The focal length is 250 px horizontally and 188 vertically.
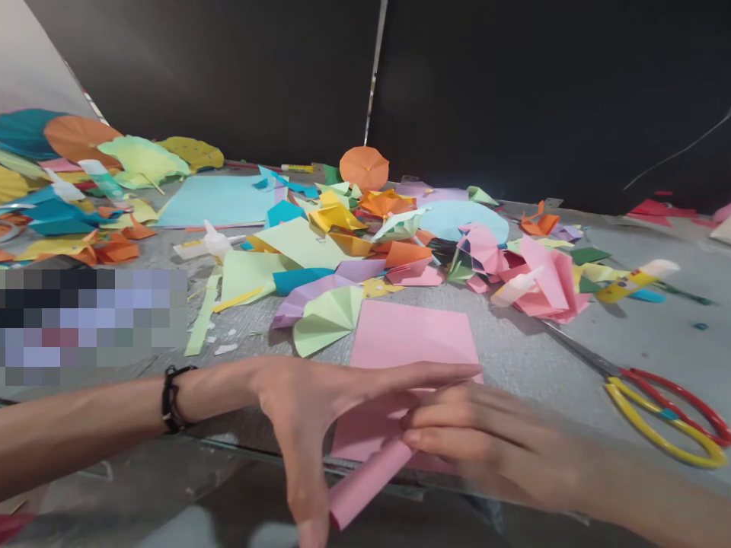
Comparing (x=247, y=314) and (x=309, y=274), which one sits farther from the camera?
(x=309, y=274)

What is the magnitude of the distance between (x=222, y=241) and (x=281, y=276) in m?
0.102

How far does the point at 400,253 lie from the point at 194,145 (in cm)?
74.5

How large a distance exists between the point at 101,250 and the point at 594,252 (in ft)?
2.972

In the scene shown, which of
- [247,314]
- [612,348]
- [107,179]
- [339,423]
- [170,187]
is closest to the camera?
[339,423]

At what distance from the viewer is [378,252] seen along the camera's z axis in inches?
17.41

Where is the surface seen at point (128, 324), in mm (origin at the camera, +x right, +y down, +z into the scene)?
(-297, 85, 306)

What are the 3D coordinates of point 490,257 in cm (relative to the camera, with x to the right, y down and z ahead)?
(20.0, -3.6, 39.8)

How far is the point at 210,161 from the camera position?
722mm

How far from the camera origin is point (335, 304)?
0.302 meters

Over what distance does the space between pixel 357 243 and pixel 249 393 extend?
0.991 ft

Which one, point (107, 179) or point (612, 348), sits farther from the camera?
point (107, 179)

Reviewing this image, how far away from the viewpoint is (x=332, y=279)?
331mm

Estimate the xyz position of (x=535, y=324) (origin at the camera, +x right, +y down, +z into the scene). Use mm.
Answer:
(242, 96, 358)

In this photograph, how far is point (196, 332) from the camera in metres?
0.281

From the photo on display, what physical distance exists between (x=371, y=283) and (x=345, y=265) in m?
0.062

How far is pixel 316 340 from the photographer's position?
11.01 inches

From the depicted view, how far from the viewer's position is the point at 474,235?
0.410m

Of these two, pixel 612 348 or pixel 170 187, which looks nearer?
pixel 612 348

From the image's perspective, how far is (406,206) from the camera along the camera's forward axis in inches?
19.01

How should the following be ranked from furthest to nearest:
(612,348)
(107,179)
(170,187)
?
1. (170,187)
2. (107,179)
3. (612,348)

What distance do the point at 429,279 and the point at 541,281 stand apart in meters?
0.148

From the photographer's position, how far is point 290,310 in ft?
1.004
